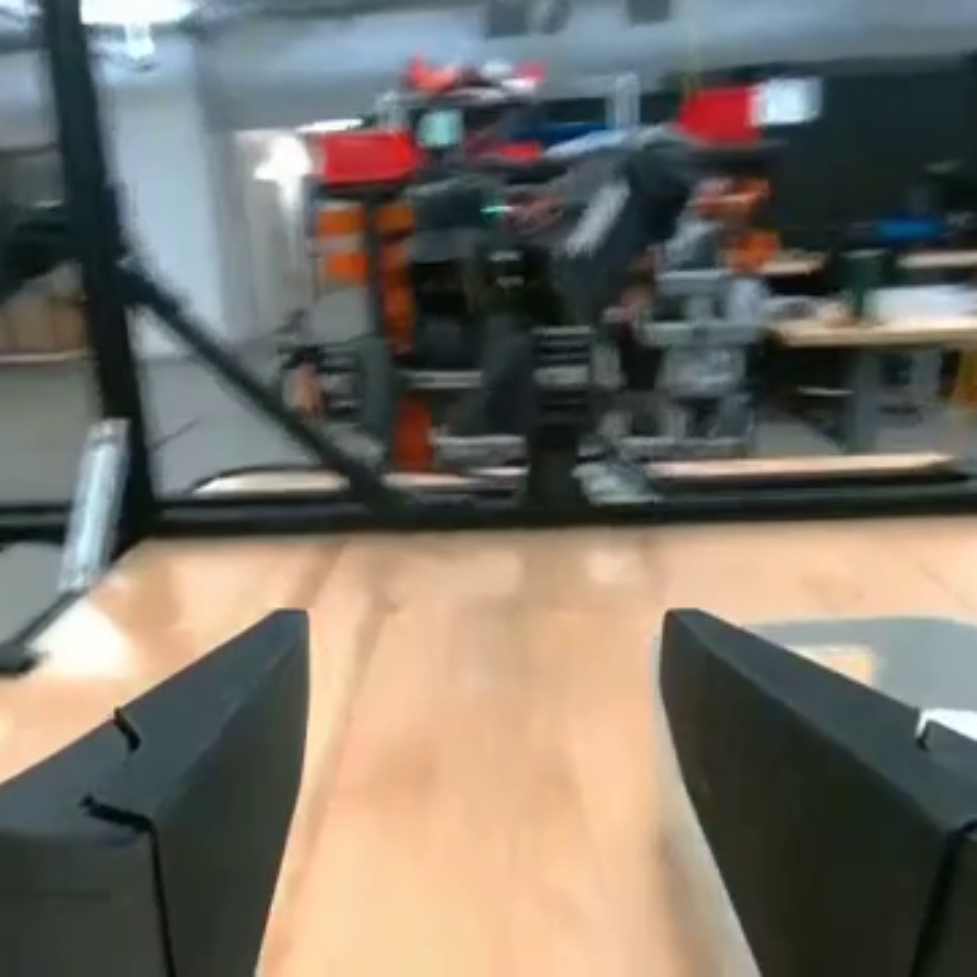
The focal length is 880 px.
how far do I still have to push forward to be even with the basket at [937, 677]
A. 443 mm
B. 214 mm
B
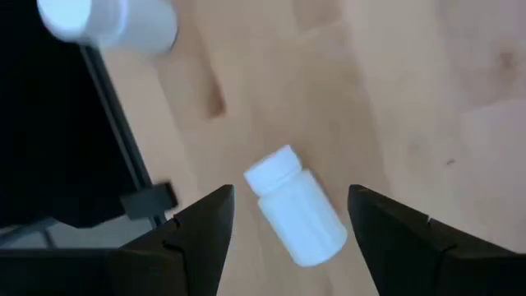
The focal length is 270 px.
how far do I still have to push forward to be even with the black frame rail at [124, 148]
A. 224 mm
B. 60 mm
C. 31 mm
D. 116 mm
D
